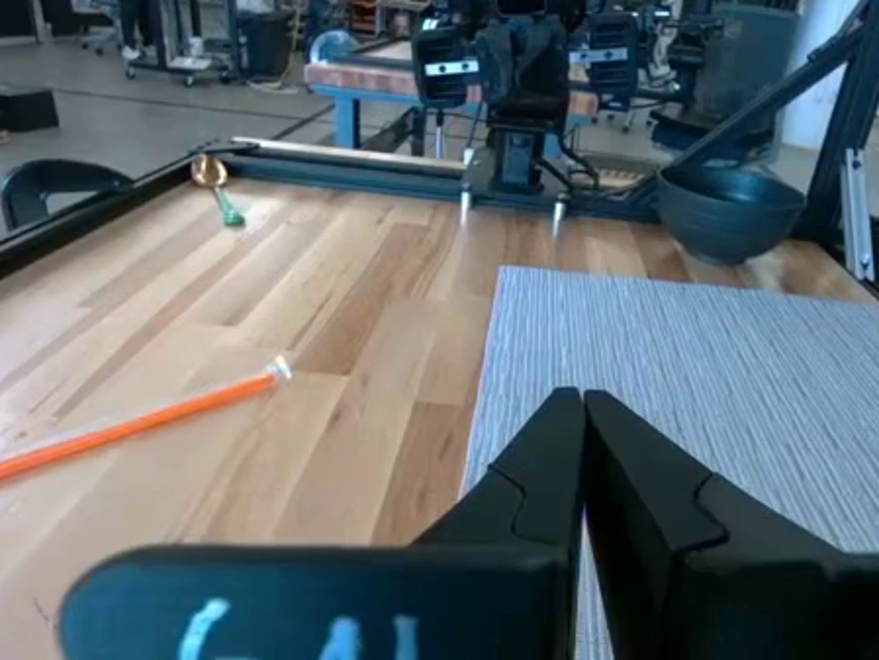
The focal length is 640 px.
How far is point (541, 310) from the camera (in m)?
0.513
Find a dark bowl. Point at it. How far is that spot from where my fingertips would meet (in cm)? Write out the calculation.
Where the fingertips would meet: pixel (592, 424), depth ≈ 11.0 cm
Dark bowl: pixel (731, 208), depth ≈ 60.2 cm
Forward = object depth - fingertip depth = 60.2 - 11.0 = 49.2 cm
Right of the fingertips ≈ 17.8 cm
Down from the fingertips ≈ -11.9 cm
Straight-line distance = sqrt(forward^2 + right^2 + down^2) = sqrt(49.2^2 + 17.8^2 + (-11.9)^2) = 53.7 cm
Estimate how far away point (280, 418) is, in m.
0.357
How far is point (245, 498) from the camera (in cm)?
30.2
